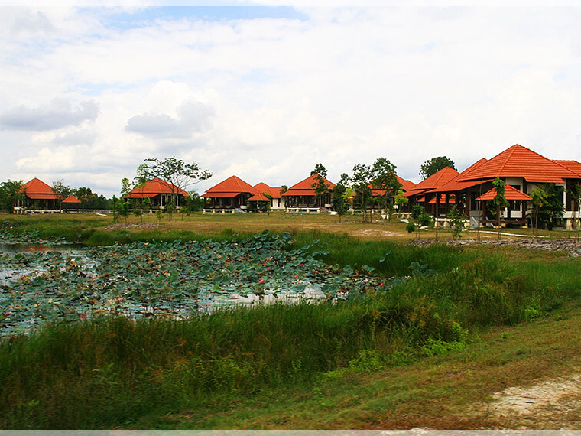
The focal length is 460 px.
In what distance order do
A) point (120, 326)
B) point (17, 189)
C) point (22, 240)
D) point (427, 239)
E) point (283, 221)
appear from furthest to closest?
point (17, 189) > point (283, 221) > point (22, 240) > point (427, 239) > point (120, 326)

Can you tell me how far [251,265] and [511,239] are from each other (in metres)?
11.4

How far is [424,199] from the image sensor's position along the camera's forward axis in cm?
4002

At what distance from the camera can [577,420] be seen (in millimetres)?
3607

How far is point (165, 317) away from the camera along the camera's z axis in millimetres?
6822

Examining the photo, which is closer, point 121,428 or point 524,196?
point 121,428

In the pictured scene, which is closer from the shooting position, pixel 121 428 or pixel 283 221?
pixel 121 428

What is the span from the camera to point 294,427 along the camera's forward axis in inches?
149

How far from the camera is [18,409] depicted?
4.10 m

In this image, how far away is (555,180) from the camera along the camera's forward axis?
2679 cm

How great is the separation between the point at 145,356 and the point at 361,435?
2.99 meters

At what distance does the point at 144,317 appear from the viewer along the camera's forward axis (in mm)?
7213

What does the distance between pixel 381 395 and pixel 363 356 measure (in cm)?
140

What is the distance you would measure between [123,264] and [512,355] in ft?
35.3

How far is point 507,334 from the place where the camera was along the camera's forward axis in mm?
6871

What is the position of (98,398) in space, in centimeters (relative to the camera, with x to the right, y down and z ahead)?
(-181, 171, 425)

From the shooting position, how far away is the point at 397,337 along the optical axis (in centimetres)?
659

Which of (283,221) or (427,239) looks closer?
(427,239)

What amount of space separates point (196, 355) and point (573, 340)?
4.73 metres

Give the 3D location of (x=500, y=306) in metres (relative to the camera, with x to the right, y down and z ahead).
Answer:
(3.73, 1.57, 8.21)

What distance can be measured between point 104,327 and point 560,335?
604 centimetres

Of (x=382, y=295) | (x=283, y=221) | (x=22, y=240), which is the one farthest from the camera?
(x=283, y=221)

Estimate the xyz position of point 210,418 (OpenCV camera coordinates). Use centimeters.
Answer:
(-73, 183, 415)
